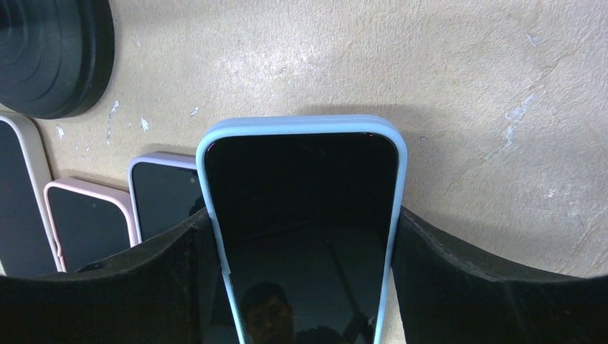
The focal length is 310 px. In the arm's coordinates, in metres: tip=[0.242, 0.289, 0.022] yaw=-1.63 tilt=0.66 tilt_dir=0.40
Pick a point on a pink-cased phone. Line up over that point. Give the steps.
Pink-cased phone: at (110, 195)
Going straight down, the gripper lands at: (306, 208)
Offset right in the picture ~ -0.128 m
Offset up in the picture ~ -0.009 m, ignoring height (the point only appears above the landing spot because of the viewpoint)
Picture right, in the arm's axes = (cos(yaw), sin(yaw)) = (cos(-1.63), sin(-1.63)) = (-0.059, -0.998)
Picture up, in the arm's axes = (-sin(yaw), cos(yaw)) = (0.998, -0.059)
Move = offset right * picture right + offset up * picture up = -0.128 * (-0.059, -0.998) + (-0.009) * (0.998, -0.059) = (-0.001, 0.128) m
Target = tip + move = (0.242, 0.289) + (-0.001, 0.128) = (0.241, 0.417) m
Length of the move = sqrt((-0.001)**2 + 0.128**2) = 0.128 m
Already lined up (within 0.02 m)? 0.128 >= 0.02, so no
